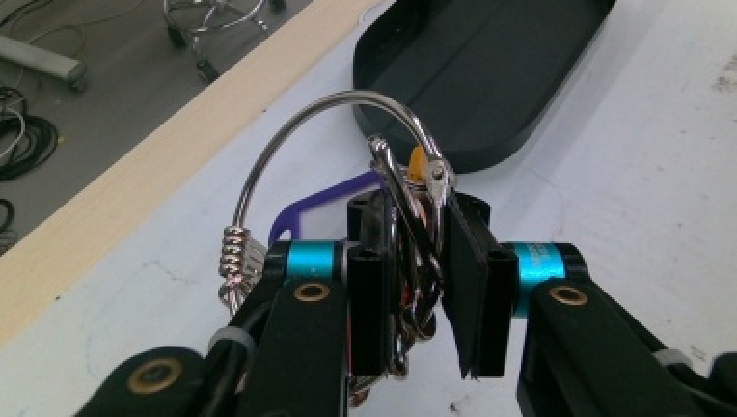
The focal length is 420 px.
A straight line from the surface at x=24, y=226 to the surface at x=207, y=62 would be 0.64 m long.
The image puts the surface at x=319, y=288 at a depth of 0.07 m.
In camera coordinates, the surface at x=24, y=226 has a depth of 1.07 m.
